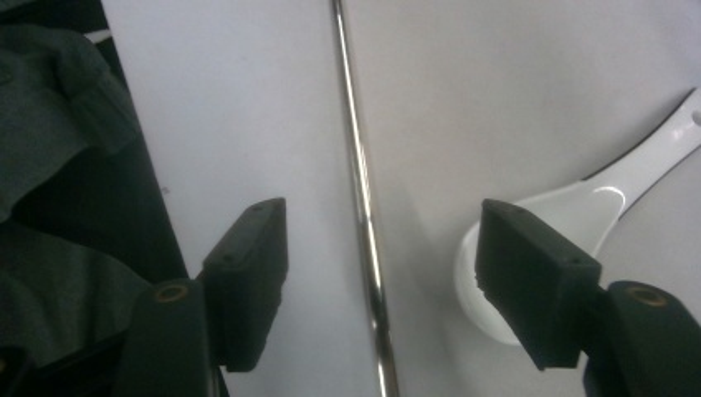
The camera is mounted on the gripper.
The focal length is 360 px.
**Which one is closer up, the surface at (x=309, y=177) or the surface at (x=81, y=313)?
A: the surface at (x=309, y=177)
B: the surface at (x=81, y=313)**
A

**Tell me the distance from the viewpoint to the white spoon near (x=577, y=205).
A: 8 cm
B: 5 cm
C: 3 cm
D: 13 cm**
D

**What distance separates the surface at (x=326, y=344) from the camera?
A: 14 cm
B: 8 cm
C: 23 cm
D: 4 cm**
A

